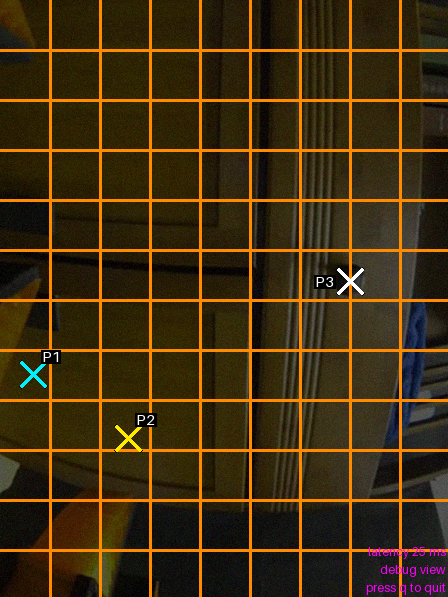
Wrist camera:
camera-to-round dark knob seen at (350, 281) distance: 0.33 metres
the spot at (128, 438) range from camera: 0.42 metres
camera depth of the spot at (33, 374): 0.40 metres
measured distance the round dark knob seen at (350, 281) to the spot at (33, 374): 0.36 metres
